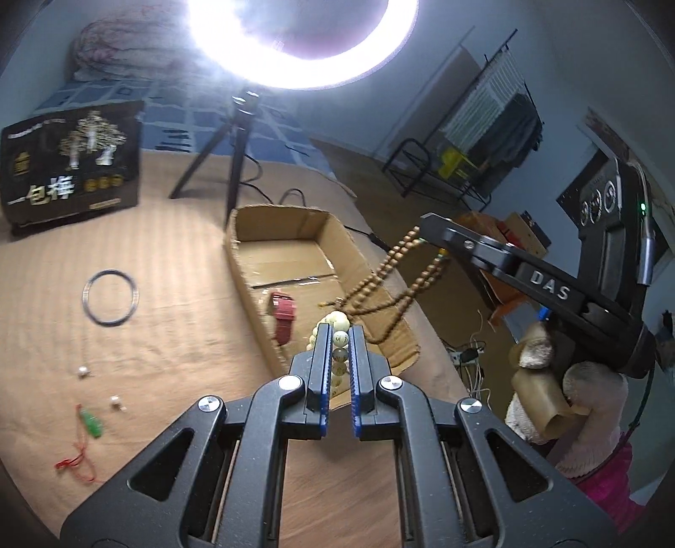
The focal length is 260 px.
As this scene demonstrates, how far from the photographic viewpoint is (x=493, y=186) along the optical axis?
215.8 cm

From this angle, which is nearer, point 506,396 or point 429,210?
point 506,396

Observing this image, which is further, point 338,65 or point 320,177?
point 320,177

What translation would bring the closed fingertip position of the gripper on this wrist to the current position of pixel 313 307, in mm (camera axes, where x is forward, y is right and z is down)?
(216, -33, 20)

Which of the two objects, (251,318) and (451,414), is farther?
(251,318)

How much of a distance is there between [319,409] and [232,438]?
1.19 inches

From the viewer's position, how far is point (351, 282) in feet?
1.28

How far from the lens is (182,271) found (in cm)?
27.9

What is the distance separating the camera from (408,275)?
120.3 centimetres

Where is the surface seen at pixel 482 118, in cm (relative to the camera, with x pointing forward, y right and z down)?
(160.6, 116.2, -119.1)

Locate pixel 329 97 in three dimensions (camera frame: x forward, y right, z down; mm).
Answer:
(1533, -64, -1175)

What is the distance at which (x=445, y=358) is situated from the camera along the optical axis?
1.411 ft

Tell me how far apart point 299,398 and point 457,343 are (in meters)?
1.16

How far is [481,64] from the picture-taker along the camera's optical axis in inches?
60.66

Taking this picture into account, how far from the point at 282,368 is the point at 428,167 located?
1.80m

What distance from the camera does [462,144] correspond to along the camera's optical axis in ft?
5.91

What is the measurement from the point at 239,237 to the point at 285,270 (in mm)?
81

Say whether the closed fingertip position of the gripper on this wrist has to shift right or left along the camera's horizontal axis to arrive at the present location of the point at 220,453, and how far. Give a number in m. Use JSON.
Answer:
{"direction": "left", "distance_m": 0.034}

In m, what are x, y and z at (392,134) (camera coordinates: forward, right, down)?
(2.008, 0.467, -1.139)

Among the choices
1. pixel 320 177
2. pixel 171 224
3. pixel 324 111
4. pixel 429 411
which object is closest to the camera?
pixel 429 411

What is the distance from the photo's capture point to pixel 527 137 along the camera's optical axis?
164.7 centimetres

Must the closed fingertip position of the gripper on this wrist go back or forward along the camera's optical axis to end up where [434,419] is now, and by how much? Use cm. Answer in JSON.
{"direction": "back", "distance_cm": 6.5}

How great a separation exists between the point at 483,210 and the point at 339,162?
6.801ft

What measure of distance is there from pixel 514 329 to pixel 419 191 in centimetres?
138.0

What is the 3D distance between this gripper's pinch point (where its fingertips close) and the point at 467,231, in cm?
9.9

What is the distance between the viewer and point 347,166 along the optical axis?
67.71 inches

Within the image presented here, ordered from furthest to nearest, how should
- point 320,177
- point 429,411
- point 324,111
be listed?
1. point 324,111
2. point 320,177
3. point 429,411
